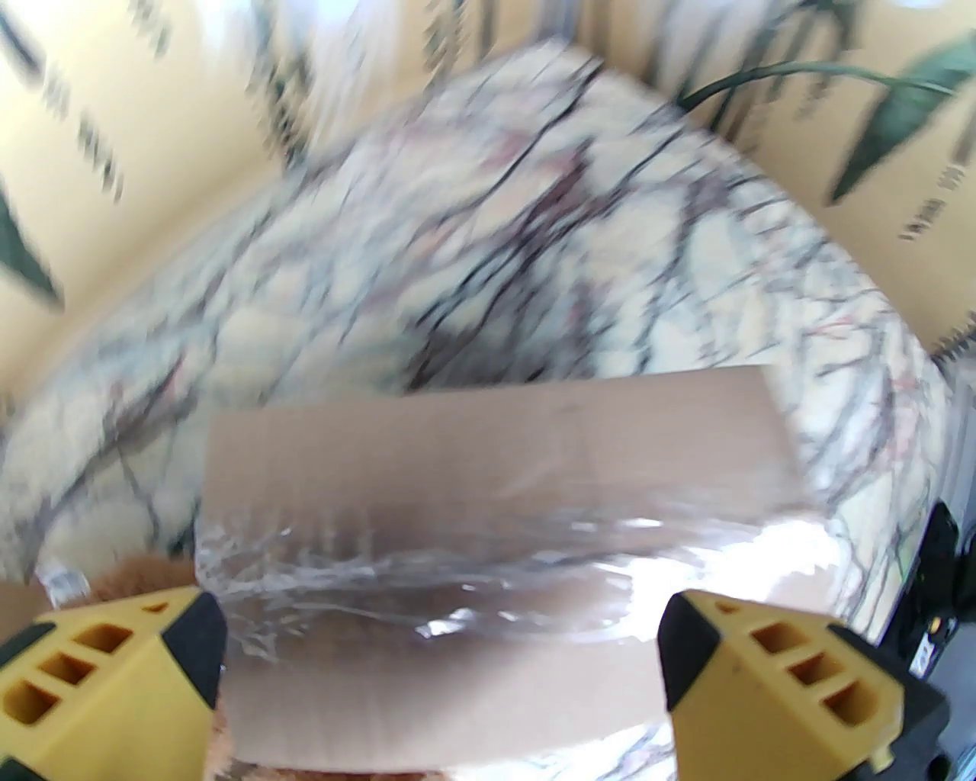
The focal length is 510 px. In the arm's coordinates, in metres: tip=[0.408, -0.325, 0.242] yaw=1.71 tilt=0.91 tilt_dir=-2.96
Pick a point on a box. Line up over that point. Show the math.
Box: pixel (442, 579)
Spot straight below the gripper: (426, 605)
Offset right in the picture ≈ 0.005 m
Offset up in the picture ≈ 0.007 m
Picture right, in the arm's axes = (cos(yaw), sin(yaw)) = (cos(1.71), sin(1.71)) = (-0.139, 0.990)
Picture up, in the arm's axes = (-sin(yaw), cos(yaw)) = (-0.990, -0.139)
Move = offset right × picture right + offset up × picture up = 0.005 × (-0.139, 0.990) + 0.007 × (-0.990, -0.139) = (-0.008, 0.004) m
Goal = tip + move = (0.408, -0.325) + (-0.008, 0.004) = (0.400, -0.321) m
Distance to move = √((-0.008)² + 0.004²) = 0.009 m
Already lined up (within 0.02 m)? 0.009 < 0.02, so yes
